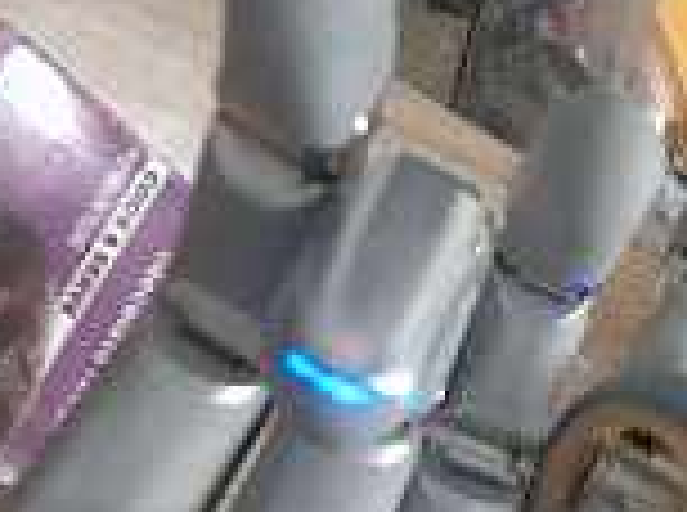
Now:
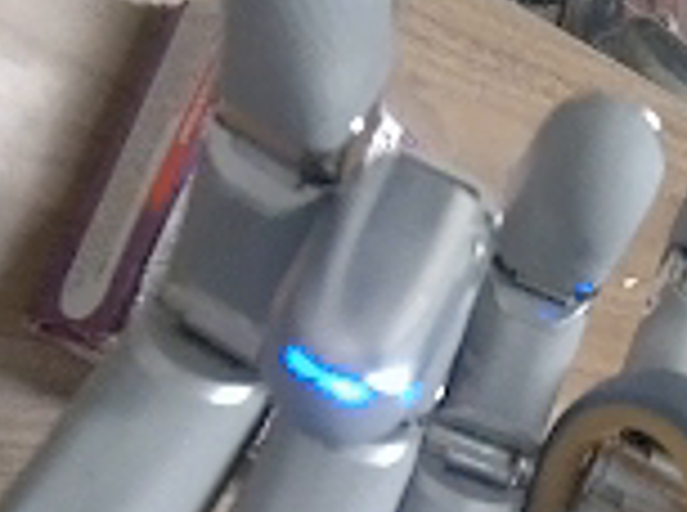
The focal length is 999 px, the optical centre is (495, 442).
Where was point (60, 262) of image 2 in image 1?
out of view
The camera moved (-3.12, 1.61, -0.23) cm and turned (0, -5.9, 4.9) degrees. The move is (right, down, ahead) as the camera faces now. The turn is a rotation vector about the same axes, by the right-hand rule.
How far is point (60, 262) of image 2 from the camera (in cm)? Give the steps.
Same point in image 1: out of view, so can't triangulate
Depth ≈ 20.3 cm
